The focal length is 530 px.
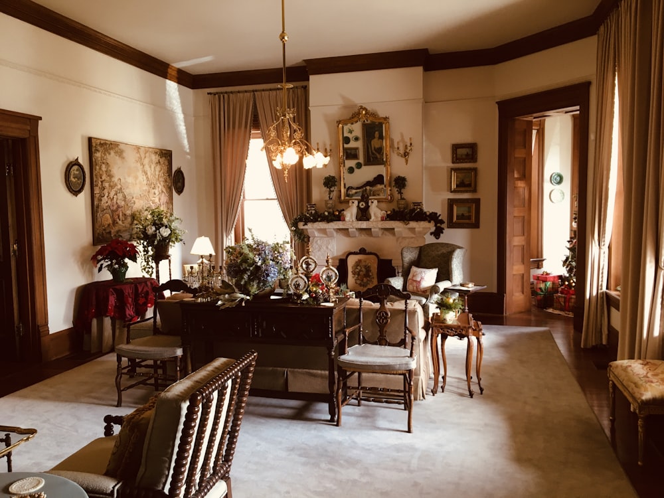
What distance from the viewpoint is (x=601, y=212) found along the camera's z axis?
19.6 feet

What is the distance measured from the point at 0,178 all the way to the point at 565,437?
6.00 m

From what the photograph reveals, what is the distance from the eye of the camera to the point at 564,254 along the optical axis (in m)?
10.0

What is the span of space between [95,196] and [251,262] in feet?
11.3

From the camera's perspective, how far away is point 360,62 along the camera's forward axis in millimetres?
8086

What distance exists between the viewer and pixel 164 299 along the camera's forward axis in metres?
5.21

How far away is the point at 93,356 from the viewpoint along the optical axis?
611 centimetres

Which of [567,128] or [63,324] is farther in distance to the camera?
[567,128]

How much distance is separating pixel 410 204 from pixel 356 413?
4.42 metres

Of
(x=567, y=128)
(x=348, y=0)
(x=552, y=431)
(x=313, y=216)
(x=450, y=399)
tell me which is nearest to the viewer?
(x=552, y=431)

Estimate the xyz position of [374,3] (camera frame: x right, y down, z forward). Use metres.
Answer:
(0.49, -2.82, 6.09)

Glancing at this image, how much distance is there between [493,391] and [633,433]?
1.19 meters

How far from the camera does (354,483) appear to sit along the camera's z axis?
10.6 feet

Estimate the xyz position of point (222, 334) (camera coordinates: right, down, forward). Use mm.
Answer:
(-910, 707, 4387)

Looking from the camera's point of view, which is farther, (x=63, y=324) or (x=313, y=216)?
(x=313, y=216)

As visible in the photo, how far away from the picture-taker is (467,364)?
4.67m

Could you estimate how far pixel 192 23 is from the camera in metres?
6.59

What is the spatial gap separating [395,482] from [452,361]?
2679 mm

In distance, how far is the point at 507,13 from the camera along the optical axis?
6.49 metres

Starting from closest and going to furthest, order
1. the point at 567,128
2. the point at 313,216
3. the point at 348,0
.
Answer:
the point at 348,0, the point at 313,216, the point at 567,128

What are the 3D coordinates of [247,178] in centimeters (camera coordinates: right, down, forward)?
(-145, -120, 908)

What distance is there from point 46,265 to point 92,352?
44.8 inches
